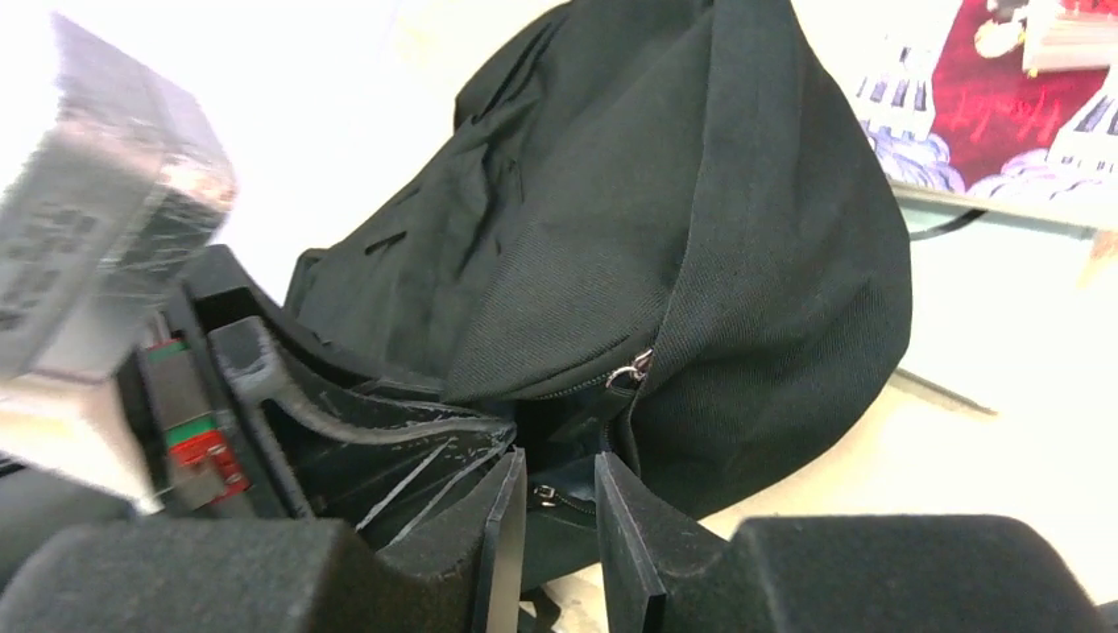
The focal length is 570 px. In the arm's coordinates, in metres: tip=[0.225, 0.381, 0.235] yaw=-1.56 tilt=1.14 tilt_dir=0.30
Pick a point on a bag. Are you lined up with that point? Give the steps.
Bag: at (626, 269)
Spot straight below the gripper: (762, 489)
Offset right in the picture: about 0.006 m (measured in the arm's xy plane; from this camera angle, the point appears left of the landing spot)
Offset up in the picture: about 0.065 m
Picture right, in the arm's axes = (cos(yaw), sin(yaw)) = (cos(-1.56), sin(-1.56)) = (0.011, -1.000)
Picture up, in the arm's axes = (-sin(yaw), cos(yaw)) = (1.000, 0.011)
Move = offset right * picture right + offset up * picture up = 0.006 * (0.011, -1.000) + 0.065 * (1.000, 0.011) = (0.065, -0.005) m
Goal = tip + move = (0.225, 0.381) + (0.065, -0.005) = (0.290, 0.376) m
Length of the move = sqrt(0.065^2 + (-0.005)^2) = 0.065 m
Lined up (within 0.02 m)? 0.065 >= 0.02, so no
